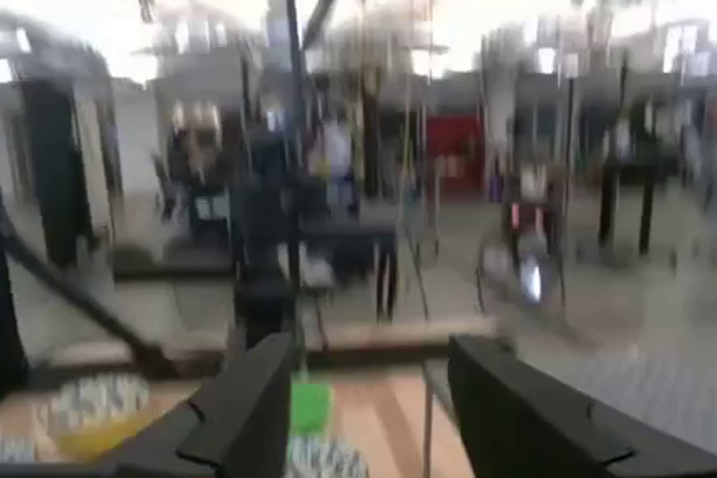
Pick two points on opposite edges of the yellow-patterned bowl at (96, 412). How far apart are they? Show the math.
True size ≈ 11.4 cm
Edge pixels: (52, 441), (143, 380)
Size in pixels = √((143 − 52)² + (441 − 380)²) = 110 px
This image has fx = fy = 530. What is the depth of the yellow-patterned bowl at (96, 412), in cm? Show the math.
Depth = focal length × true size ÷ size in pixels = 530 × 11.4 ÷ 110 = 54.9 cm
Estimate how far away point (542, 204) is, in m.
3.48
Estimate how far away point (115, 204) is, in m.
3.78
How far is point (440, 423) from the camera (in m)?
0.62
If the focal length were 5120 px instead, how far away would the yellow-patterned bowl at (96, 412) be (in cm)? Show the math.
Depth = focal length × true size ÷ size in pixels = 5120 × 11.4 ÷ 110 = 530.6 cm
